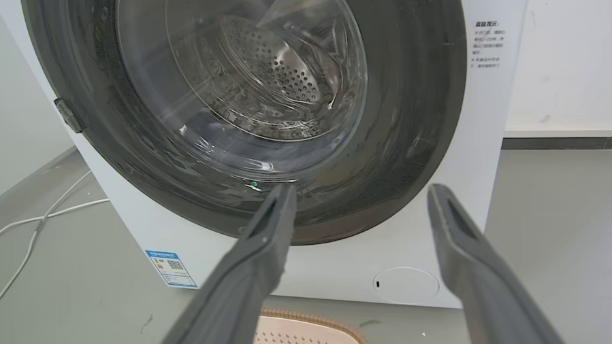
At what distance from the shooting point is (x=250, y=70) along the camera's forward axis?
461 mm

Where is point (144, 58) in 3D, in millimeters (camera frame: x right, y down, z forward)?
(-204, -145, 457)

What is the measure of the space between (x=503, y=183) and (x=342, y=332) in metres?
0.683

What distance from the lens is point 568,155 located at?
93.4 centimetres

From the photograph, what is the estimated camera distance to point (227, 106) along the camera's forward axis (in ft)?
1.637

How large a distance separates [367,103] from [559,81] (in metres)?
0.816

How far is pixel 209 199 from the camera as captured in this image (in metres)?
0.522

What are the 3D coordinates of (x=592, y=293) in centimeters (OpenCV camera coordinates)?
(56.4, 24.2, 57.9)

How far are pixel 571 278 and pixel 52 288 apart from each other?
3.936 feet

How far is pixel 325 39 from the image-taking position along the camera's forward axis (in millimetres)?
402

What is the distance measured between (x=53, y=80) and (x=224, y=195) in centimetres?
25.3

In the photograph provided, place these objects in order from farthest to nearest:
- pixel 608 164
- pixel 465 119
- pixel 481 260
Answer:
pixel 608 164, pixel 465 119, pixel 481 260

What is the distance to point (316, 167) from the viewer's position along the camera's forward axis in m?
0.459

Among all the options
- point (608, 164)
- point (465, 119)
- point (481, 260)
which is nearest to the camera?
point (481, 260)

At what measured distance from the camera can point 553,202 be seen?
792 millimetres

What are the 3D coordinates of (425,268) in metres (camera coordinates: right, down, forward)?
(0.200, 0.163, 0.544)

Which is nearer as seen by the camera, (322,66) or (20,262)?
(322,66)

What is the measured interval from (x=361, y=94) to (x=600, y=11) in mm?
809

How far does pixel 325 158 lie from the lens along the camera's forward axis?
451 mm

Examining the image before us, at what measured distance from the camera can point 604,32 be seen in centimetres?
74.6

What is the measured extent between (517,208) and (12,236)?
1465 millimetres

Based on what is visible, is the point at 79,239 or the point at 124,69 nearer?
the point at 124,69
